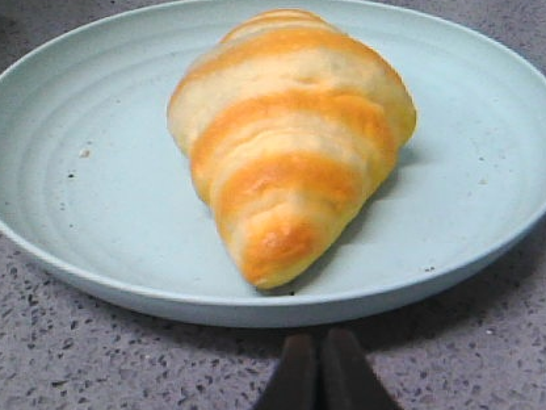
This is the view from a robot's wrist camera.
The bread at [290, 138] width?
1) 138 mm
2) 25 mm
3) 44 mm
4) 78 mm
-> 4
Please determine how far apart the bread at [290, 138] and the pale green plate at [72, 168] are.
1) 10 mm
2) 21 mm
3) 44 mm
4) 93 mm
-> 4
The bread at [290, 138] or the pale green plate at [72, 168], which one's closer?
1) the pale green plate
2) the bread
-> 2
